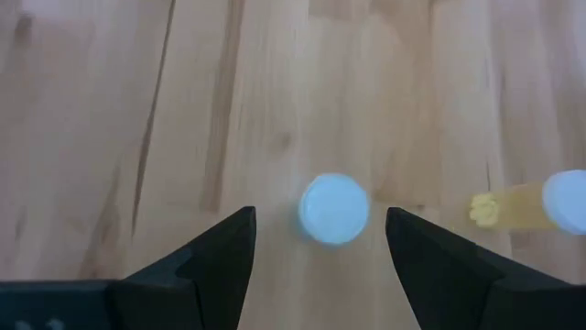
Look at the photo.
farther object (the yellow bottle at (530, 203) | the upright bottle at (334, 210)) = yellow bottle
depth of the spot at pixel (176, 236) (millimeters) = 158
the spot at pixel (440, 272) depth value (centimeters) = 7.3
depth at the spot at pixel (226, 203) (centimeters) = 16.5
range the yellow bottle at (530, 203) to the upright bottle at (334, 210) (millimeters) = 100
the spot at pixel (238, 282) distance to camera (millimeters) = 84
